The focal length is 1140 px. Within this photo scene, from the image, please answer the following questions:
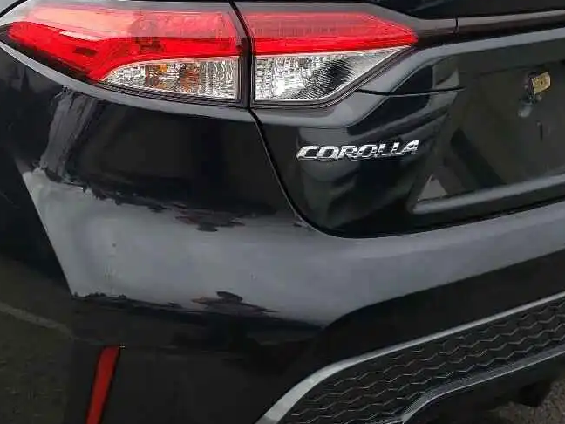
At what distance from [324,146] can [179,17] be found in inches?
12.0

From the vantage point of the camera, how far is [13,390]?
2000 mm

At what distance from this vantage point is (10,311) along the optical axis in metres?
1.92

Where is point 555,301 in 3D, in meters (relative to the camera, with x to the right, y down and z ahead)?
(0.48, 0.16, 2.08)

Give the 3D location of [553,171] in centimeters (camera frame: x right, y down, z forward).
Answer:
(48, -7, 209)

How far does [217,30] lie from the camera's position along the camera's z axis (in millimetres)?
1740

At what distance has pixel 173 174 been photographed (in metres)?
1.78

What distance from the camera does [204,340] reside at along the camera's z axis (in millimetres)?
1798

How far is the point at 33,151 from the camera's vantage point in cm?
183

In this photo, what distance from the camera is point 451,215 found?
1.95 meters

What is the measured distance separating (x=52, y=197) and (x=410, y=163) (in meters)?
0.58

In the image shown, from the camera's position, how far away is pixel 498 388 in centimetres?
208

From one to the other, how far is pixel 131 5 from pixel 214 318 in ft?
1.67

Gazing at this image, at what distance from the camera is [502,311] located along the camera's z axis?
2004mm

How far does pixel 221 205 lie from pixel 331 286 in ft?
0.71

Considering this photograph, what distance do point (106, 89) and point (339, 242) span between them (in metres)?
0.45

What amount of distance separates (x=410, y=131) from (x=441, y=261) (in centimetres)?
23

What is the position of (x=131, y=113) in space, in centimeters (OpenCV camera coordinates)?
(-24, -15, 177)
